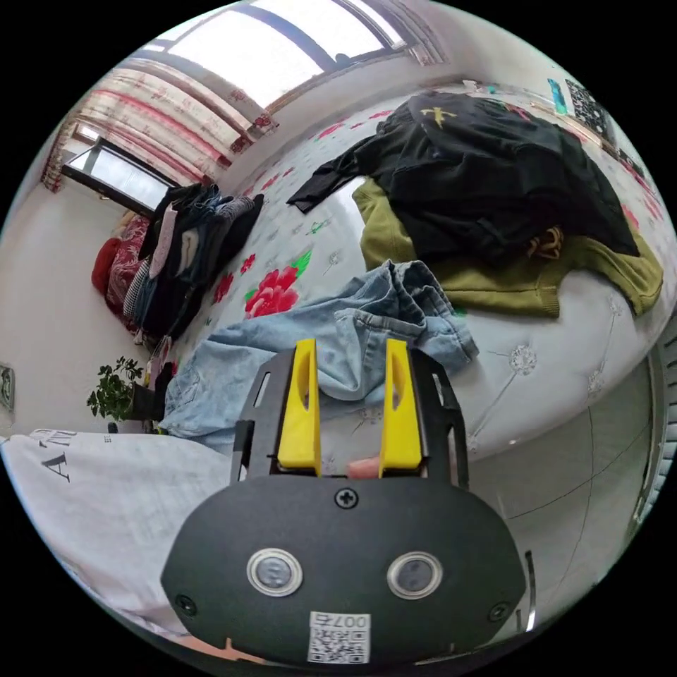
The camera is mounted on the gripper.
Guess how far the point at (493, 388) is from the lens. I need it in millimetres. Return JSON. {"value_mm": 158}
What's the distance to the point at (384, 245) from the camera position, in millimetres? Return JSON. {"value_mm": 240}
Which of the point at (214, 302) and the point at (452, 496) is at the greater distance from the camera? Return JSON. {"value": "point at (214, 302)"}
The point at (214, 302) and the point at (210, 223): distance, in millimetres? Return JSON. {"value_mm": 287}
